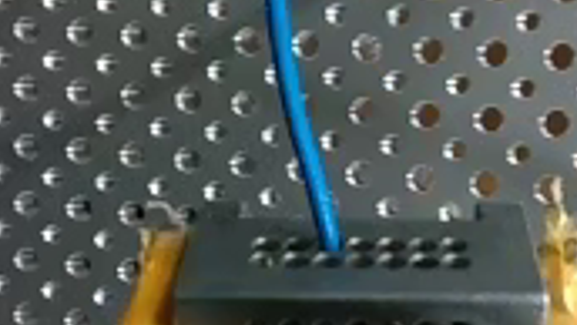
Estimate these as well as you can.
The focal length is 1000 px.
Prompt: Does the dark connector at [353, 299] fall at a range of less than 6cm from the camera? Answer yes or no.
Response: no

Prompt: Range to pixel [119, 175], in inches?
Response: 13.7in

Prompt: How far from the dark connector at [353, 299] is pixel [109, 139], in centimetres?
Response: 24.8cm

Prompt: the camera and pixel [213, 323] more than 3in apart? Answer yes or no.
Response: yes

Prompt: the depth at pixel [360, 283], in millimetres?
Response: 112mm

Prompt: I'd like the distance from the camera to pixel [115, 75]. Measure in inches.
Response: 13.6in

